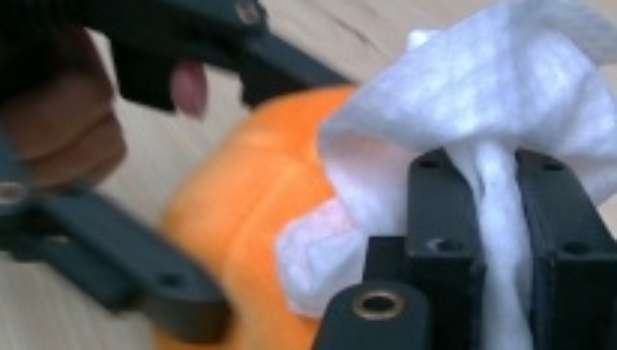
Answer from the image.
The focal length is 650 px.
please estimate depth for the point at (465,252)
Give it in inches. A rough figure will do.
-> 3 inches
please estimate depth for the wipe at (486,100)
Options: 6 inches | 4 inches | 13 inches | 8 inches
-> 4 inches
please estimate depth for the point at (55,103)
Options: 4 inches | 8 inches | 5 inches | 3 inches
-> 8 inches
please estimate depth for the point at (399,142)
Options: 7 inches | 4 inches
-> 4 inches
please estimate depth for the point at (489,124)
Options: 7 inches | 12 inches | 22 inches | 4 inches
-> 4 inches
please estimate depth for the point at (244,145)
Options: 3 inches | 5 inches
-> 5 inches
